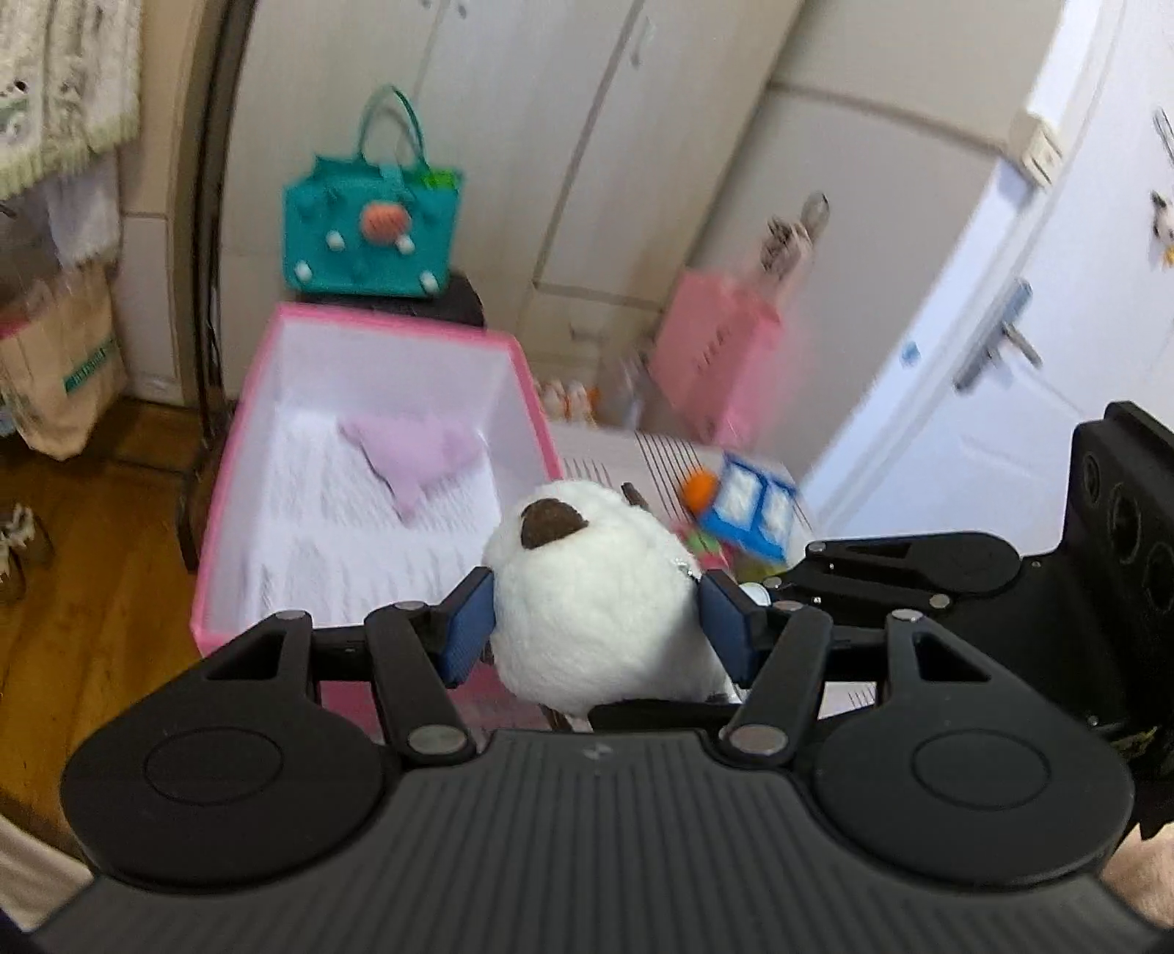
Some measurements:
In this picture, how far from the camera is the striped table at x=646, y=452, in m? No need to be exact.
about 0.61 meters
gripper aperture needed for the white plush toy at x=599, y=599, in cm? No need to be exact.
about 6 centimeters
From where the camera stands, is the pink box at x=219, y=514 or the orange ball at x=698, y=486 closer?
the pink box
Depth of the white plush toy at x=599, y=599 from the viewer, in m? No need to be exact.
about 0.14 meters
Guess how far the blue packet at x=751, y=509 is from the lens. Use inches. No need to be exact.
about 19 inches
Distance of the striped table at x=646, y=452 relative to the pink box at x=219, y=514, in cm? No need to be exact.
about 45 centimeters
